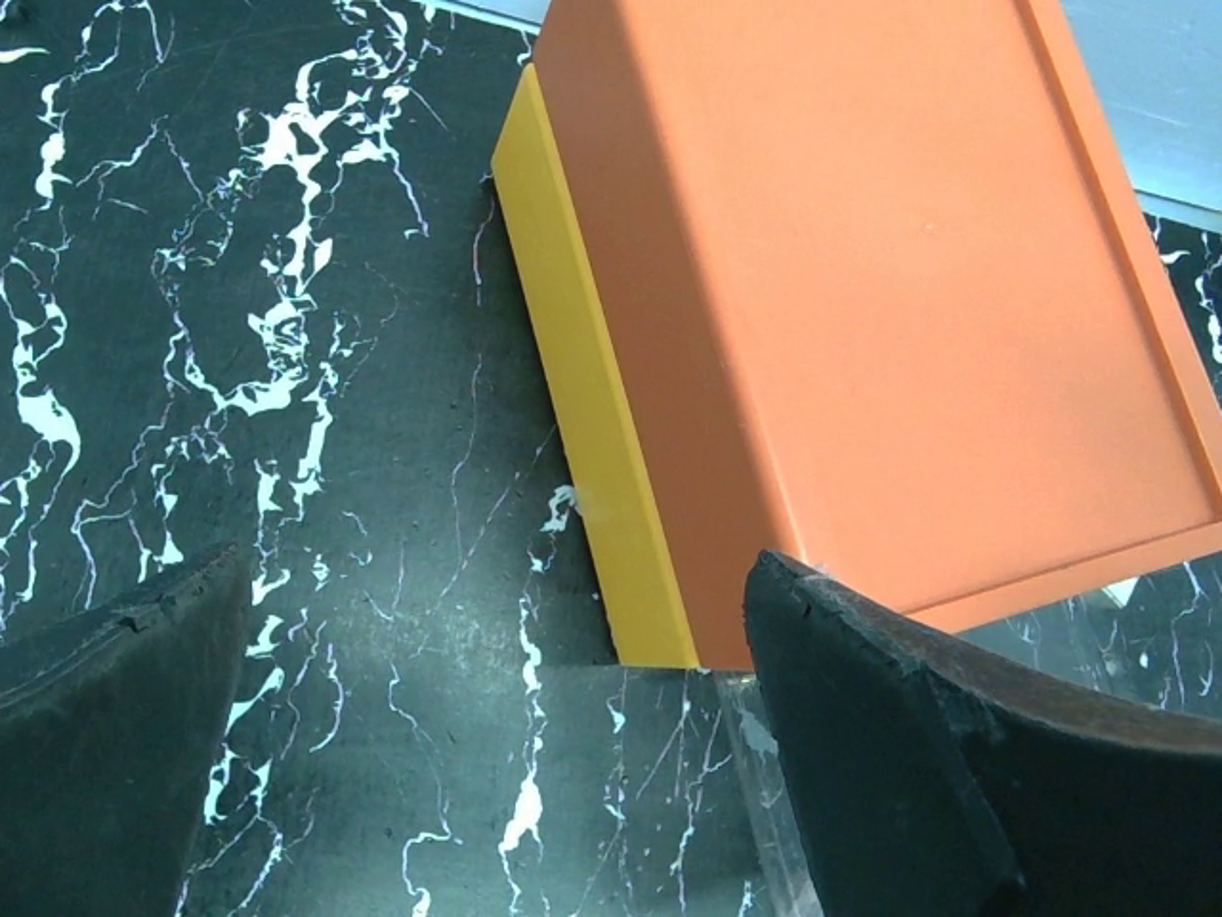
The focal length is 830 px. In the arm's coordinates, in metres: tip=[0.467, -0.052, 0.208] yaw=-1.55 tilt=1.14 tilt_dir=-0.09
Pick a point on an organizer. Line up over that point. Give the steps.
Organizer: at (877, 287)
Where the gripper would land: (389, 628)
Gap right in the picture ≈ 0.121 m
Gap up in the picture ≈ 0.089 m
Picture right, in the arm's axes = (cos(yaw), sin(yaw)) = (cos(-1.55), sin(-1.55)) = (0.021, -1.000)
Picture up, in the arm's axes = (-sin(yaw), cos(yaw)) = (1.000, 0.021)
Move = gap right × picture right + gap up × picture up = 0.121 × (0.021, -1.000) + 0.089 × (1.000, 0.021) = (0.092, -0.119) m
Target = tip + move = (0.467, -0.052) + (0.092, -0.119) = (0.559, -0.171) m
Distance to move = √(0.092² + (-0.119)²) = 0.150 m
Already lined up (within 0.02 m)? 0.150 ≥ 0.02, so no
